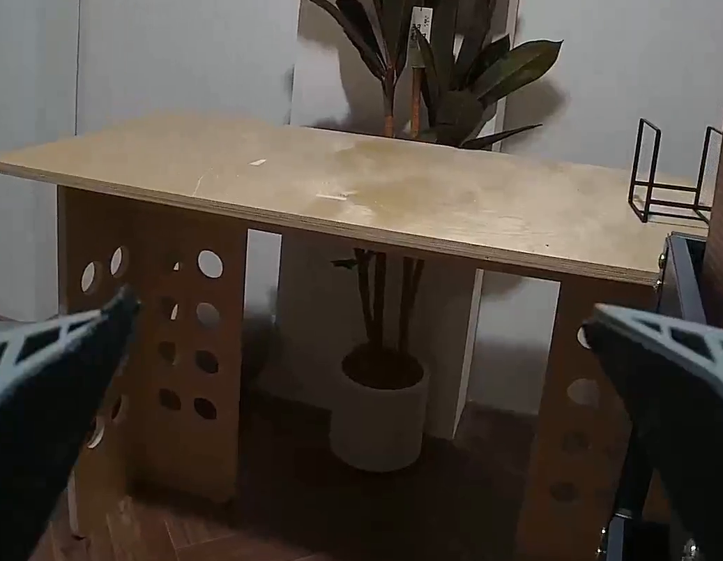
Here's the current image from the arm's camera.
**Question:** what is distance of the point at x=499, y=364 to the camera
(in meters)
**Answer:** That's 1.8 m.

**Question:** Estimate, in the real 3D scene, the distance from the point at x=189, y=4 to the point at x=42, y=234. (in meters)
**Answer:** About 0.8 m.

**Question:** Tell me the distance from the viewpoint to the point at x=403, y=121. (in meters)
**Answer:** 1.5 m, roughly.

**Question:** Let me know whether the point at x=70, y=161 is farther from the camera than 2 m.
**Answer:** no

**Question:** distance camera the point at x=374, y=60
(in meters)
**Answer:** It's 1.4 m away.

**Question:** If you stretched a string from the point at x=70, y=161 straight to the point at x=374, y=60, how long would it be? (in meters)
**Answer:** roughly 0.7 m

